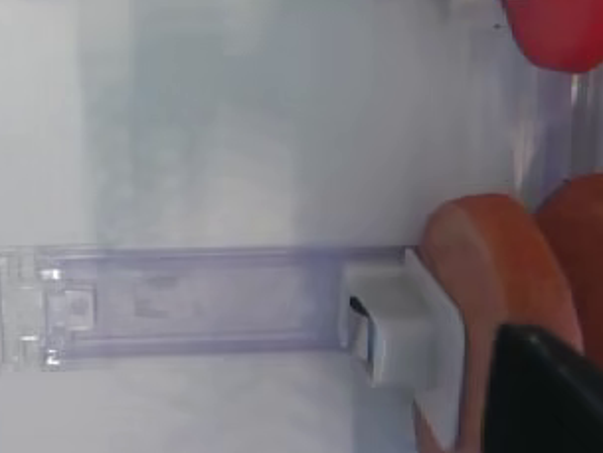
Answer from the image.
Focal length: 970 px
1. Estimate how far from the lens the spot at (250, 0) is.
0.273 m
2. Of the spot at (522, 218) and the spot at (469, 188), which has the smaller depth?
The spot at (522, 218)
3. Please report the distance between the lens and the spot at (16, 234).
0.285 m
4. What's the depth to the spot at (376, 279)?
0.288 m
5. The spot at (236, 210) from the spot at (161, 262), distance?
0.028 m
